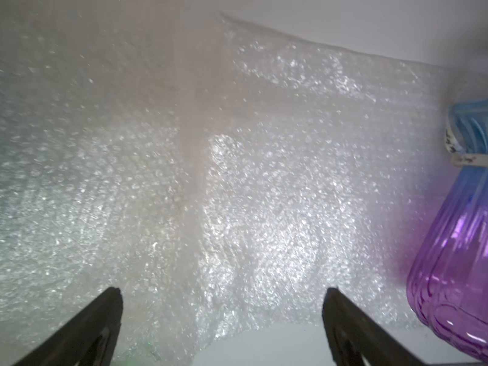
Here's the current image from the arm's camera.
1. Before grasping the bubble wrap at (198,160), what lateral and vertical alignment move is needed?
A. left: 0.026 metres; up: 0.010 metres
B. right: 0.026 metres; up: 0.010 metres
A
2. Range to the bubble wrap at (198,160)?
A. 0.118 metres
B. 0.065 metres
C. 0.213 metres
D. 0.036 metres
C
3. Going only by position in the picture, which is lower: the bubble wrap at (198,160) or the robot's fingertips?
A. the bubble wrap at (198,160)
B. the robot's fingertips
B
